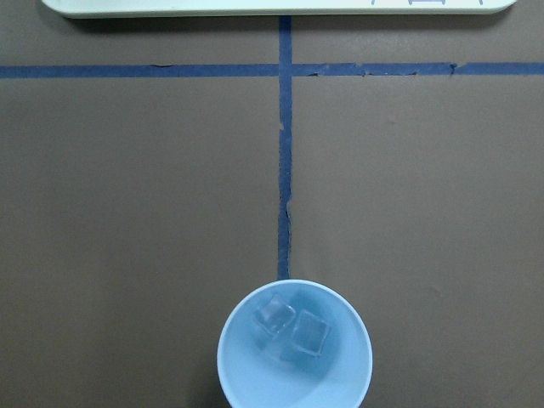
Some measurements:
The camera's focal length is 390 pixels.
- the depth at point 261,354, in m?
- about 0.257 m
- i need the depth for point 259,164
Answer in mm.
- about 291 mm
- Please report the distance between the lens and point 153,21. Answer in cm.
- about 30.5 cm
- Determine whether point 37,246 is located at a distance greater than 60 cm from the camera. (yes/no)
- no
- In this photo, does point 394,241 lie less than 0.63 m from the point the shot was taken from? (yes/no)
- yes
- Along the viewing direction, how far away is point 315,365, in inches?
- about 10.0 in
